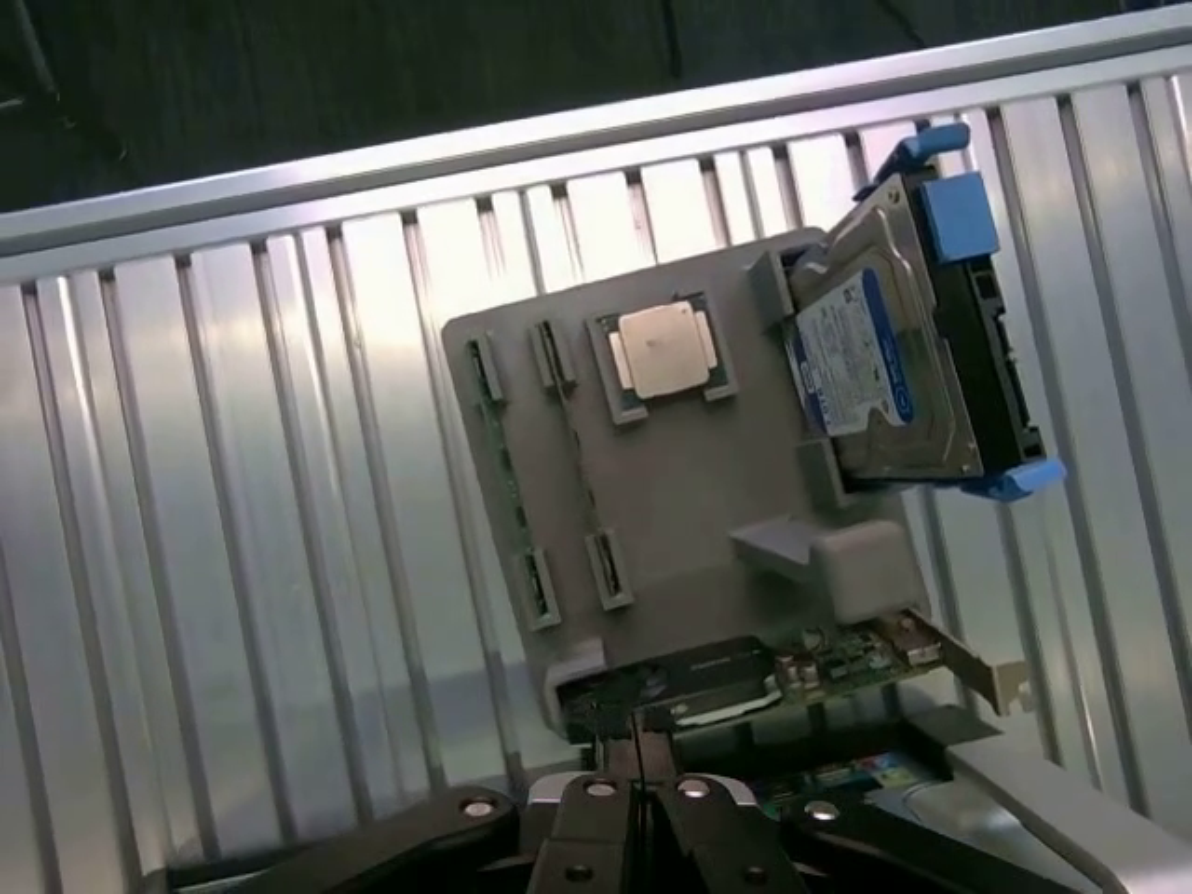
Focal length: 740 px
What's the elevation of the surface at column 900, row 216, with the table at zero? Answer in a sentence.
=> Its height is 149 mm.
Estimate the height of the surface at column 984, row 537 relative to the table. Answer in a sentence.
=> It's 0 mm up.
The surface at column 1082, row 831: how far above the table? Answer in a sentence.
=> Its height is 137 mm.
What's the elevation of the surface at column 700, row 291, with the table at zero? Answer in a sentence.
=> Its height is 18 mm.
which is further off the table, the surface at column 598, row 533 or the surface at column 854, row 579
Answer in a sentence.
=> It's the surface at column 854, row 579.
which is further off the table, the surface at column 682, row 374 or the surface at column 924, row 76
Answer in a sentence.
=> The surface at column 682, row 374 is higher.
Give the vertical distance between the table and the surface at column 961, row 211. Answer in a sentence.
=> It's 159 mm up.
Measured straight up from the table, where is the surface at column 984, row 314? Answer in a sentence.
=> It's 155 mm up.
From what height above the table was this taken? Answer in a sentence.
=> The camera is at 380 mm.
